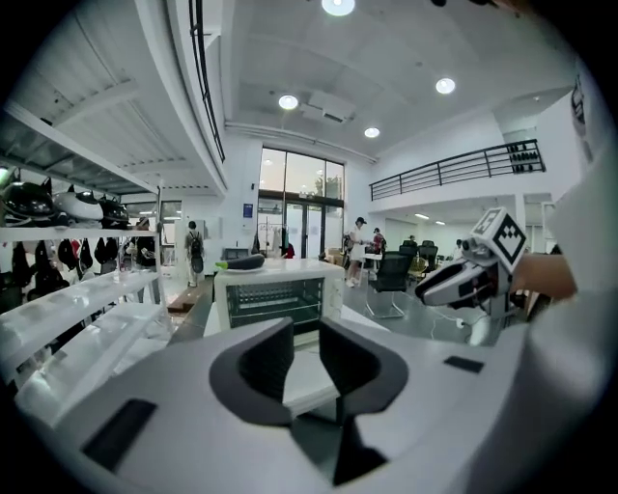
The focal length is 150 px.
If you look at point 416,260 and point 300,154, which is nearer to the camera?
point 416,260

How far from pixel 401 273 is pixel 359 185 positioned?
490.5 centimetres

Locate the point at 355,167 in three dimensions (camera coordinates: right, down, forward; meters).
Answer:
(2.015, -3.371, 5.518)

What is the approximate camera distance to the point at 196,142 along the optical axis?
1.443 metres

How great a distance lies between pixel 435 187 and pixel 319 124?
4374 millimetres

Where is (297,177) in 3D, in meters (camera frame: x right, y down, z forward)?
(-0.362, -2.528, 4.920)

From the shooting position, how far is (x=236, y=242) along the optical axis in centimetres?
411.8

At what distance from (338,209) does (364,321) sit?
18.079 feet

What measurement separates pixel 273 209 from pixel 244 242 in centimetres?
143.3

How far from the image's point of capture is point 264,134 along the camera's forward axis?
3920 mm

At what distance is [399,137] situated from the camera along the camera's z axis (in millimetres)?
4128

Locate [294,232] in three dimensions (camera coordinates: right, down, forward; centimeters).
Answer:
(-48.8, -52.9, 503.4)

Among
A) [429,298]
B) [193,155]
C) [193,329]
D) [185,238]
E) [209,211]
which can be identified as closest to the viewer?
[429,298]

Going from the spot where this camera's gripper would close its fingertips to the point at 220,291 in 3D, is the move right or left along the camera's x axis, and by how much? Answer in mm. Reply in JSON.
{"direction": "left", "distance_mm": 242}

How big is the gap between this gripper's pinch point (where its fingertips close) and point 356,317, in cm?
63.5

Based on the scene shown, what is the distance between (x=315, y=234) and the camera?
17.605 feet

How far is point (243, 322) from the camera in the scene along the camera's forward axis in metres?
0.421

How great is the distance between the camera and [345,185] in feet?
18.164

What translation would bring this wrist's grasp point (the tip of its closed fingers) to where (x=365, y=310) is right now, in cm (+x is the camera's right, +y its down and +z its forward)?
(91.3, 96.1, 202.5)

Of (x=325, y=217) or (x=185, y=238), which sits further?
(x=325, y=217)

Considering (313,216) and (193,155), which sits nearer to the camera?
(193,155)

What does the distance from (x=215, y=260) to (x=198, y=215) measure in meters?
1.429

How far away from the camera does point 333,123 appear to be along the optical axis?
3915 millimetres

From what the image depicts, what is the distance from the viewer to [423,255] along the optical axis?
313.4 cm

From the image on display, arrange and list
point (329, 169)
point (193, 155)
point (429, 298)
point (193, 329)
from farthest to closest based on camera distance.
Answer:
point (329, 169) → point (193, 155) → point (193, 329) → point (429, 298)

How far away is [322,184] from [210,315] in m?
5.575

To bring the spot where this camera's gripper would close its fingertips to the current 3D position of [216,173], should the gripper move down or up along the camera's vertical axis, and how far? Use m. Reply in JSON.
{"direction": "up", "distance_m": 1.714}
